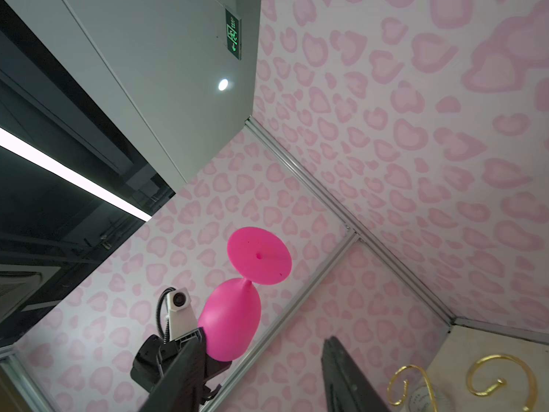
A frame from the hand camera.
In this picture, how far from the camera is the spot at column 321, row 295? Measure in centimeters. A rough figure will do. The spot at column 321, row 295 sits about 85 centimeters away.
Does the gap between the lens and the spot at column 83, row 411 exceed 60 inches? No.
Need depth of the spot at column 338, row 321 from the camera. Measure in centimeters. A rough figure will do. Its depth is about 83 centimeters.
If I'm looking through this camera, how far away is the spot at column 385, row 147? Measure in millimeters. Somewhere near 588 millimeters.
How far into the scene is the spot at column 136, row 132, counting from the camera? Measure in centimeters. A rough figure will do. Estimated at 205 centimeters.
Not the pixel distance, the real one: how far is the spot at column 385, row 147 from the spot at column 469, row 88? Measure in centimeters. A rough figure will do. My estimate is 20 centimeters.
